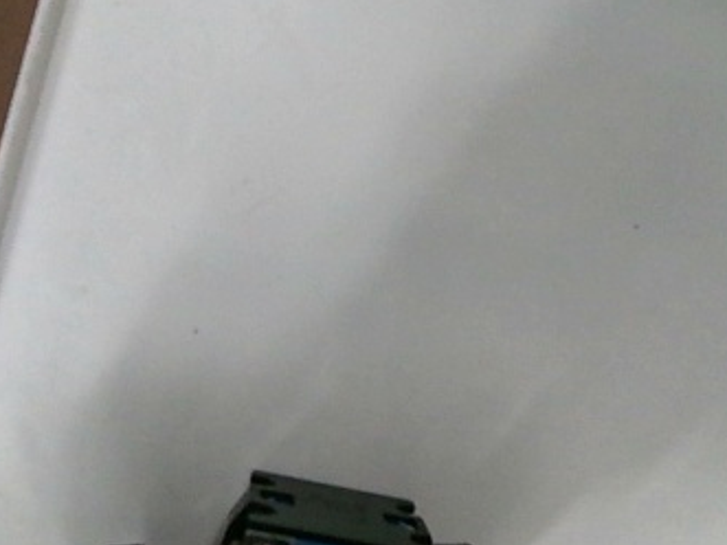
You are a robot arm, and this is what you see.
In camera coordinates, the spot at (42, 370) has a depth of 18.4 centimeters.
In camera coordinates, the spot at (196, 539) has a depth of 19.0 centimeters.
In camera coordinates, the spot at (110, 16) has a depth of 17.7 centimeters.
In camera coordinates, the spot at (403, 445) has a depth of 19.0 centimeters.
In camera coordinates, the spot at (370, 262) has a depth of 18.6 centimeters.
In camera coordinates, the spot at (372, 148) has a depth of 18.4 centimeters.
